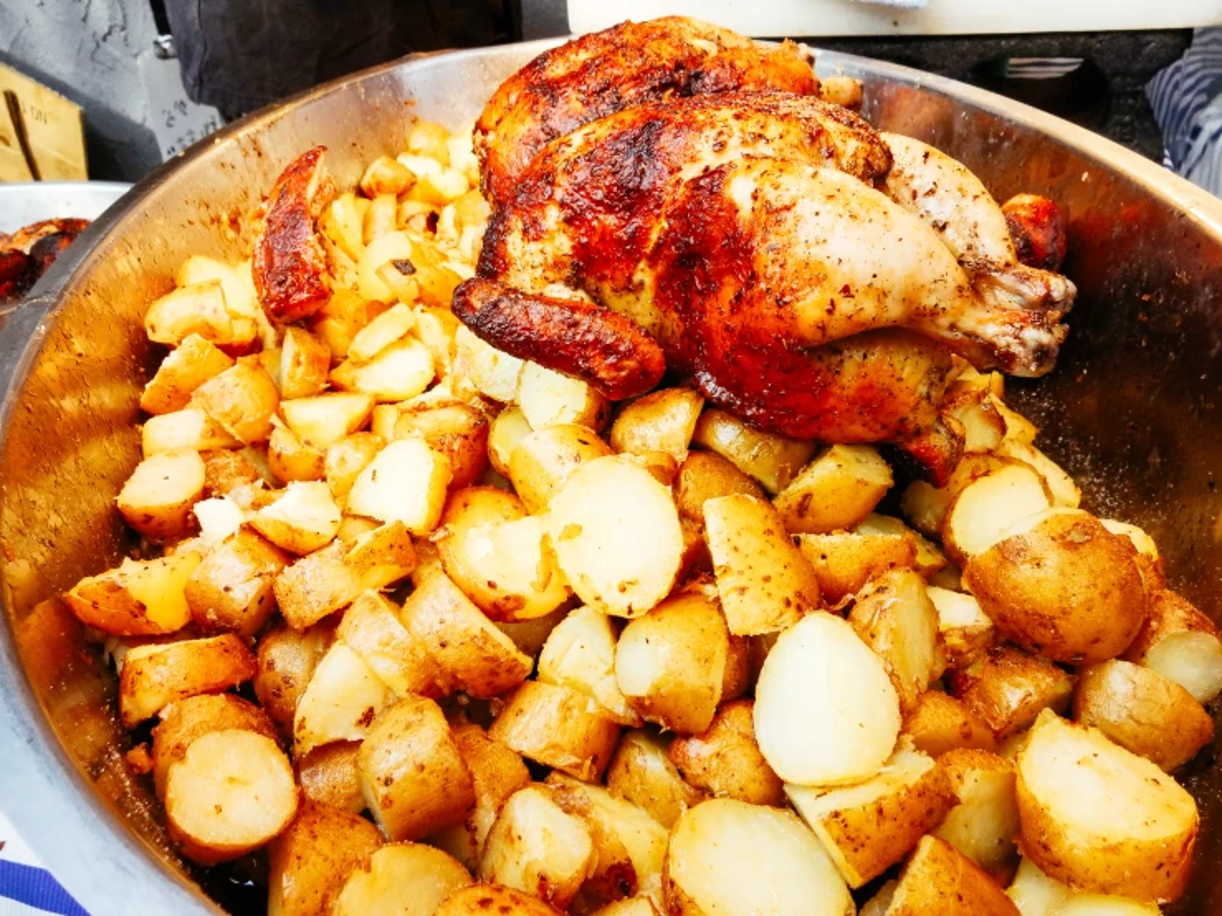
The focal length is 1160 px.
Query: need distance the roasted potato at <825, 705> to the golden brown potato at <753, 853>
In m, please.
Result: 0.046 m.
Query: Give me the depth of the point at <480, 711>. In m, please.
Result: 0.391 m.
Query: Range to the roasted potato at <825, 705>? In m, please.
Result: 0.328 m.
